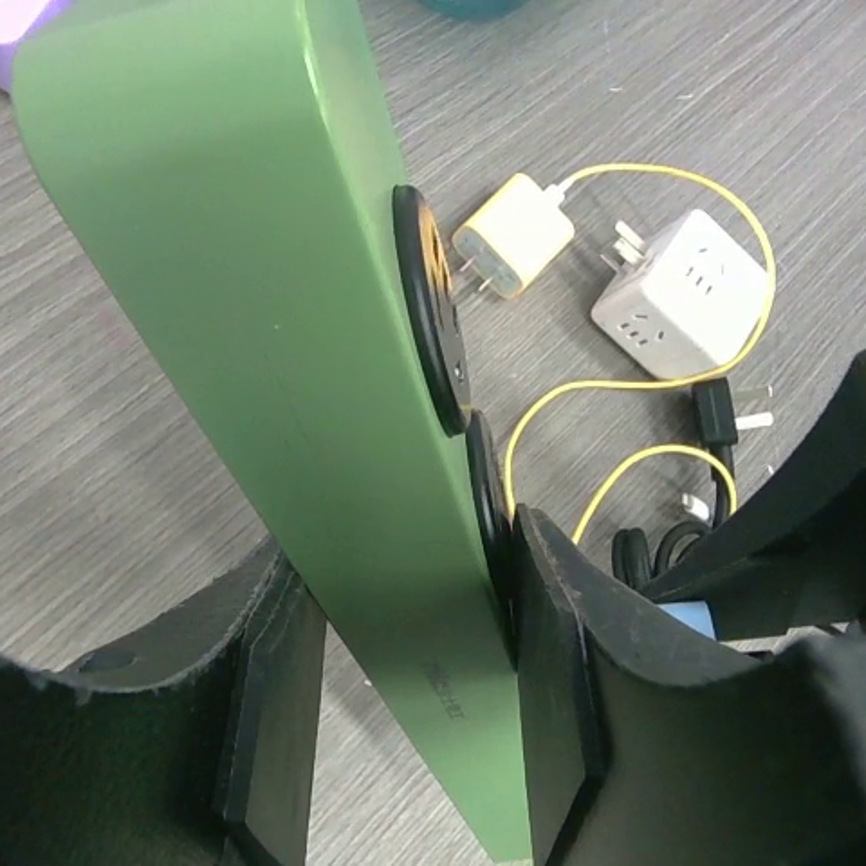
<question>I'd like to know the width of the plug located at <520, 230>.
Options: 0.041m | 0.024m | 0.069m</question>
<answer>0.041m</answer>
